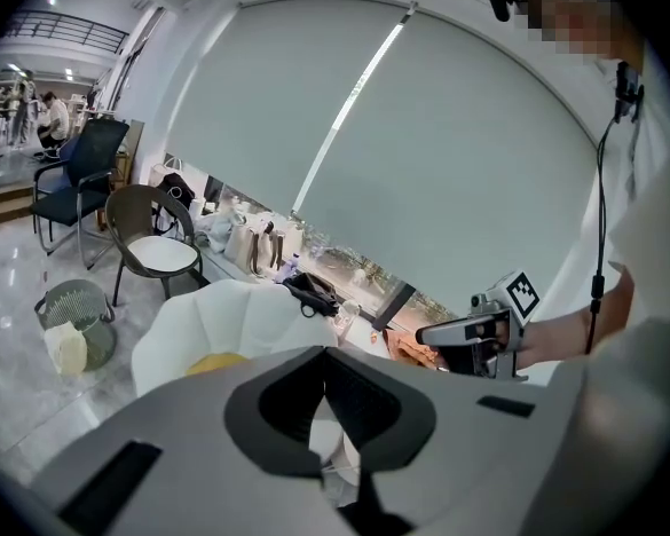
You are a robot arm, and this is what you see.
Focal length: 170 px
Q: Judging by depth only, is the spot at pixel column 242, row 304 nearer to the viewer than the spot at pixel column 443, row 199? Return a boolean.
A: true
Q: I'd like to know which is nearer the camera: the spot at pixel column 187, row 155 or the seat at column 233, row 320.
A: the seat at column 233, row 320
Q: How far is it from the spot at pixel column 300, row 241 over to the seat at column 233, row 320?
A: 86.7 cm
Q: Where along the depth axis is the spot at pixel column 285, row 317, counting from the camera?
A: 72.4 cm
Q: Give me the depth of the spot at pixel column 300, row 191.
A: 96.2 cm
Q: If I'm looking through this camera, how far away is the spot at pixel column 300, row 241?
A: 139.7 cm
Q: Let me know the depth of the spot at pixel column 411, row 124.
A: 72.7 cm
